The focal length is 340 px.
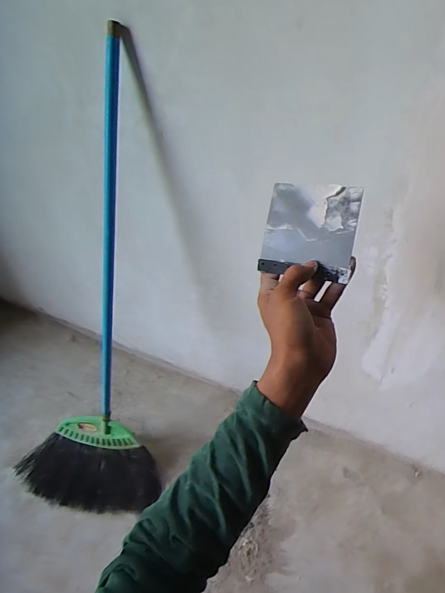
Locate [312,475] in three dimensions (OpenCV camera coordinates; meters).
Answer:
(0.208, 0.413, 0.787)

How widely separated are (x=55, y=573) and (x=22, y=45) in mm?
958

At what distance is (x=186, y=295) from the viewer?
101.3cm

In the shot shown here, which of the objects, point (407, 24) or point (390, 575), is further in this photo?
point (390, 575)

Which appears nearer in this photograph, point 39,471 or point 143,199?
point 143,199

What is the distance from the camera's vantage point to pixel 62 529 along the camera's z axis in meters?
0.703

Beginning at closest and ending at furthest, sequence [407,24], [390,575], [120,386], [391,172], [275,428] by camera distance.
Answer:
1. [275,428]
2. [407,24]
3. [391,172]
4. [390,575]
5. [120,386]

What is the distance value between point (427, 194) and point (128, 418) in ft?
2.706

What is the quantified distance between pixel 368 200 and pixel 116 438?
70.3cm

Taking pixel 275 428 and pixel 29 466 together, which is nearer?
pixel 275 428

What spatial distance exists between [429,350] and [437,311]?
0.085 metres

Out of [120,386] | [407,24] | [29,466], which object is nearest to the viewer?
[407,24]

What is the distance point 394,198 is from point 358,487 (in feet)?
2.050

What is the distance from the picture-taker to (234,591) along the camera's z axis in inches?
24.90

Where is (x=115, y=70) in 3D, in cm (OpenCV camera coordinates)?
(-16.5, -34.9, 52.7)

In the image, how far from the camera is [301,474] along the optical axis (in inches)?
31.32

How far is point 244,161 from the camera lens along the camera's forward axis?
0.553m

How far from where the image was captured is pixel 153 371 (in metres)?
1.047

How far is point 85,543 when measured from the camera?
68.3 cm

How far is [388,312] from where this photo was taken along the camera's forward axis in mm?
574

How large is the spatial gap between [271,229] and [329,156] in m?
0.183

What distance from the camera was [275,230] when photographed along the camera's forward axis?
38.2 centimetres

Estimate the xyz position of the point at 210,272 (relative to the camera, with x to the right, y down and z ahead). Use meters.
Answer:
(-0.025, -0.050, 0.709)
